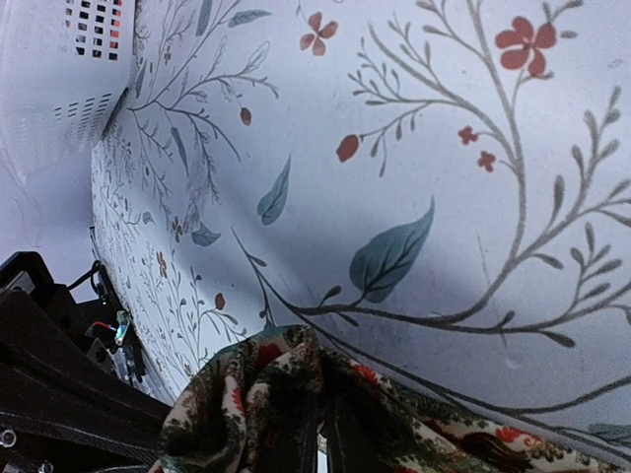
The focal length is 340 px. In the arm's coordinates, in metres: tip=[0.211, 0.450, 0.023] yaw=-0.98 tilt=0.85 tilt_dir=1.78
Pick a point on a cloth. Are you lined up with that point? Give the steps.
Cloth: pixel (248, 416)
Spot straight below the gripper: (343, 393)
Error right in the picture ~ 0.002 m
Error up in the picture ~ 0.012 m (as if seen from straight overhead; perspective puts the point's pixel below the landing spot)
Picture right, in the arm's axes = (cos(yaw), sin(yaw)) = (cos(-0.98), sin(-0.98)) = (0.557, -0.830)
Picture up, in the arm's axes = (-sin(yaw), cos(yaw)) = (0.830, 0.557)
Move = error right * picture right + error up * picture up = 0.002 * (0.557, -0.830) + 0.012 * (0.830, 0.557) = (0.011, 0.005) m
Target = tip + move = (0.211, 0.450) + (0.011, 0.005) = (0.222, 0.455) m
Length of the move = sqrt(0.011**2 + 0.005**2) = 0.012 m
Lined up (within 0.02 m)? 0.012 < 0.02, so yes
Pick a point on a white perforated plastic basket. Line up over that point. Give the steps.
White perforated plastic basket: pixel (64, 48)
Spot straight below the gripper: (343, 393)
Error right in the picture ~ -0.185 m
Error up in the picture ~ 0.171 m
Picture right, in the arm's axes = (cos(yaw), sin(yaw)) = (cos(-0.98), sin(-0.98)) = (0.557, -0.830)
Picture up, in the arm's axes = (-sin(yaw), cos(yaw)) = (0.830, 0.557)
Move = error right * picture right + error up * picture up = -0.185 * (0.557, -0.830) + 0.171 * (0.830, 0.557) = (0.039, 0.249) m
Target = tip + move = (0.211, 0.450) + (0.039, 0.249) = (0.250, 0.699) m
Length of the move = sqrt(0.039**2 + 0.249**2) = 0.252 m
Already lined up (within 0.02 m)? 0.252 >= 0.02, so no
